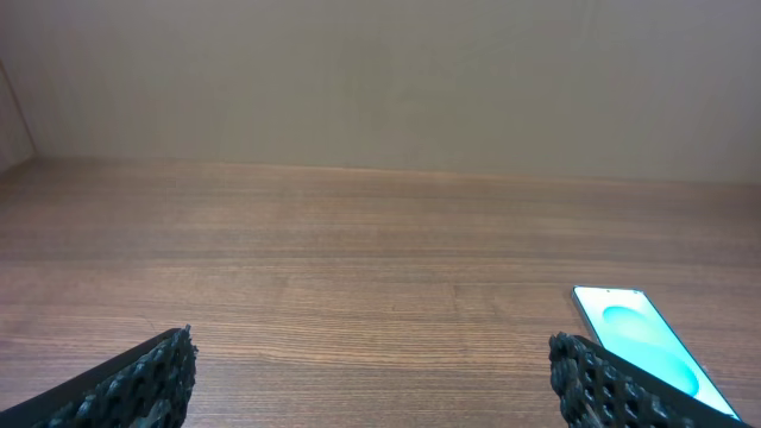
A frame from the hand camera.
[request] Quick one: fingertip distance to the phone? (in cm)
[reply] Approximately 33.1 centimetres.
